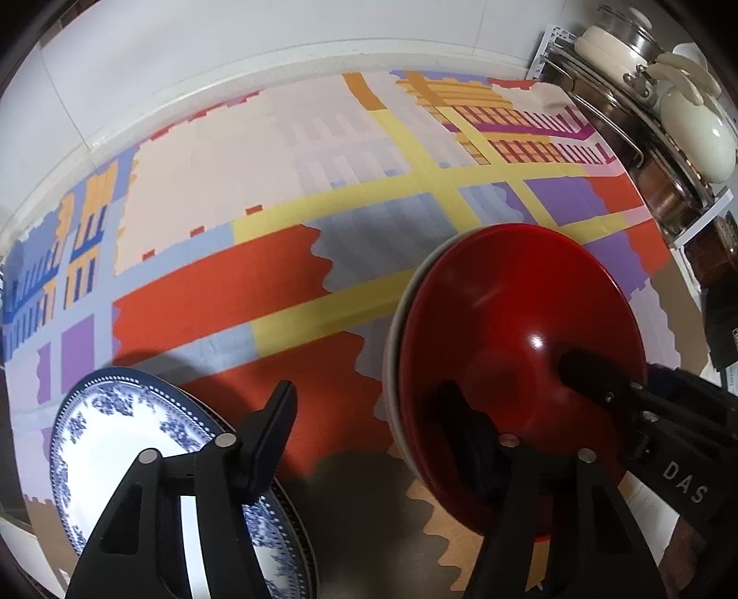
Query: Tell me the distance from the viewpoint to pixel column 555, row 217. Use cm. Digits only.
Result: 20.5
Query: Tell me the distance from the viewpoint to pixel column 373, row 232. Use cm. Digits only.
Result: 18.4
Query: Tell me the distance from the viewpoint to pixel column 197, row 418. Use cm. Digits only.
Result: 11.2
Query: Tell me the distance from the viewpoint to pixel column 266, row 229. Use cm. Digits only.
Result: 18.1
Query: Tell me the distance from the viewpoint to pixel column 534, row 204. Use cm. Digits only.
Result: 20.7
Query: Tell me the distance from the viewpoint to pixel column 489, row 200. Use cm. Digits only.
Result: 20.3
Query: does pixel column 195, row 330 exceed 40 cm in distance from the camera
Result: no
